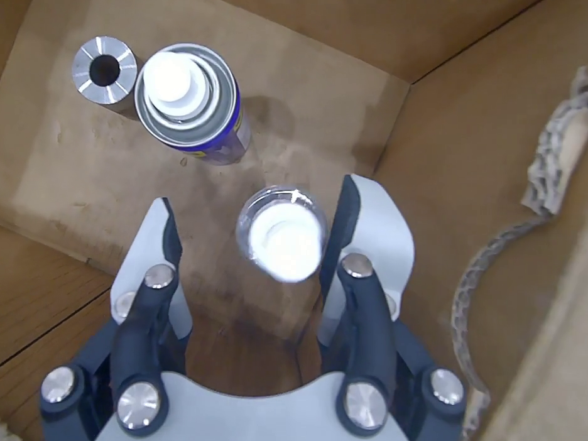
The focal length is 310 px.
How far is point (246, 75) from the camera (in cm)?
22.3
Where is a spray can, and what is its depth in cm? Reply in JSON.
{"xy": [188, 91], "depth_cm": 11.0}
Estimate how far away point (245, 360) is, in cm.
20.2
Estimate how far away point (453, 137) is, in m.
0.144
